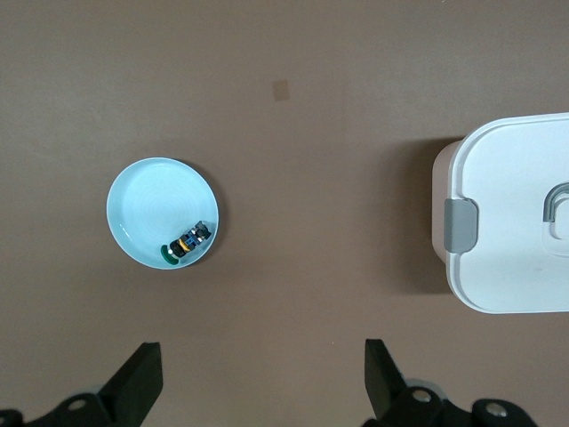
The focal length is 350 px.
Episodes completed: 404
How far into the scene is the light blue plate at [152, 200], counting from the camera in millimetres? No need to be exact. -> Roughly 568 mm.
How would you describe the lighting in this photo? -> The lighting is soft and fairly dim, with gentle shadows beside the objects.
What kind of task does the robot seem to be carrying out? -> Probably a tabletop pick-and-place task
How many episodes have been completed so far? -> So far, 404 episodes have been completed.
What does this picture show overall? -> Two dark gripper parts at the bottom edge face a plain brownish surface holding a round, light blue dish with a small multicoloured item in it and a white lidded container with a grey handle.
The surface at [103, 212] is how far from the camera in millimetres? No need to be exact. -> Roughly 578 mm.
